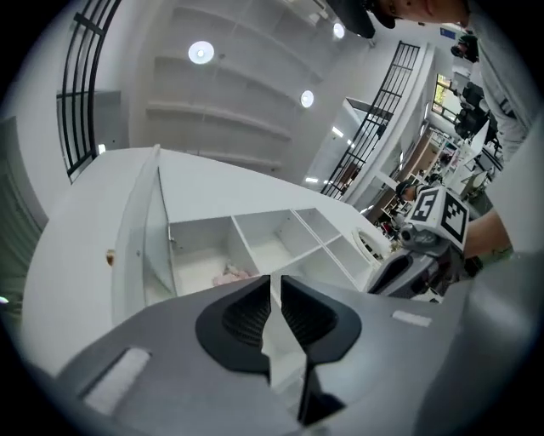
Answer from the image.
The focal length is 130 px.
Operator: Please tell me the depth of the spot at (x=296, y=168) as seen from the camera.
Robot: 5.20 m
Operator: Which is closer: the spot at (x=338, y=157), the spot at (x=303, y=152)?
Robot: the spot at (x=303, y=152)
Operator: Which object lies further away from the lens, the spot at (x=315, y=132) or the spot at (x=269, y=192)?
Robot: the spot at (x=315, y=132)
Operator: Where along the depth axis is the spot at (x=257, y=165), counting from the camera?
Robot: 4.67 m
